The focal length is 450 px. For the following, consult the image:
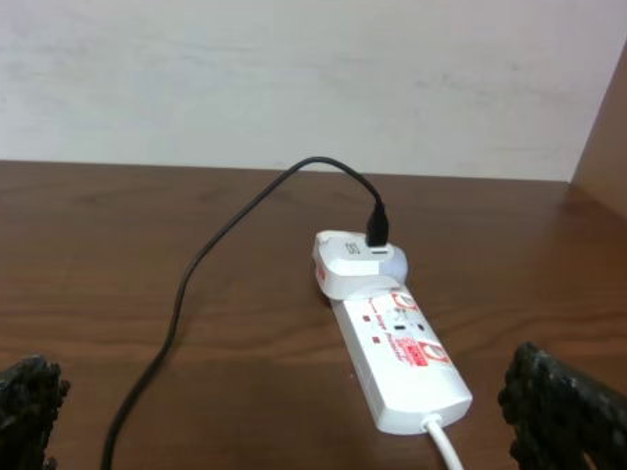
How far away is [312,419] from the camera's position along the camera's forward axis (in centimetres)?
29.1

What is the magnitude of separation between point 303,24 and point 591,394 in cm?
54.6

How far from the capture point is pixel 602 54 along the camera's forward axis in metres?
0.65

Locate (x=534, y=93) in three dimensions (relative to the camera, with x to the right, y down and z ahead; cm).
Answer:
(30.6, -19.8, 65.5)

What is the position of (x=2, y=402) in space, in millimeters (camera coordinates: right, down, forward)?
(-54, 29, 73)

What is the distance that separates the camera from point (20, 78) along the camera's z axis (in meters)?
0.50

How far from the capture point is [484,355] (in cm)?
36.8

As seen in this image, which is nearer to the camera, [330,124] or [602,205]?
[330,124]

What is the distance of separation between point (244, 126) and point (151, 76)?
0.430 feet

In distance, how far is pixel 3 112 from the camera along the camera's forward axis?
1.676ft

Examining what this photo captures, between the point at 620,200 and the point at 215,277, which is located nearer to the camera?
the point at 215,277

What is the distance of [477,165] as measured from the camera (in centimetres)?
69.8

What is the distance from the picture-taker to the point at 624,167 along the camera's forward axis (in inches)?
25.71

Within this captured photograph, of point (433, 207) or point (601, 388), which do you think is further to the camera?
point (433, 207)

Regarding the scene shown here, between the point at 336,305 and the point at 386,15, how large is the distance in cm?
38.2

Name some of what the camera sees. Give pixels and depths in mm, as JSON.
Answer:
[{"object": "charger", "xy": [355, 266], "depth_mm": 352}, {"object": "socket", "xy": [405, 350], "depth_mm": 319}, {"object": "pale wall", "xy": [244, 65], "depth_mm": 549}]

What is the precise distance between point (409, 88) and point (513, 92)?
0.15 m

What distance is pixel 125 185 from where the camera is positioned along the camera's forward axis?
1.738 feet
